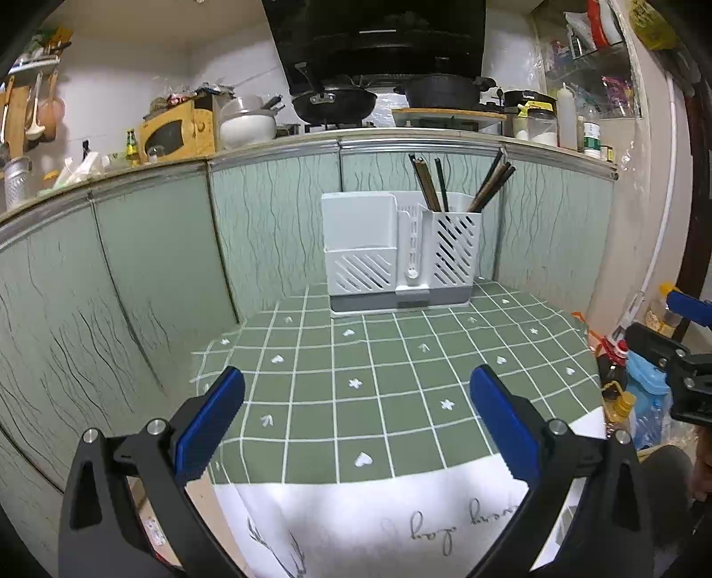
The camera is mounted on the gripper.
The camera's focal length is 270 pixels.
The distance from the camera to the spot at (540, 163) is 565 mm.
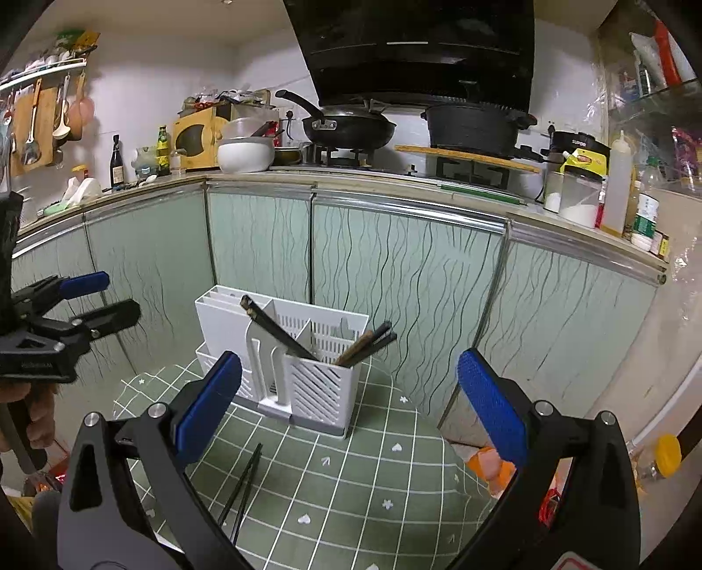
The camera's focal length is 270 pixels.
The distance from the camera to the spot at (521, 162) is 642 mm.
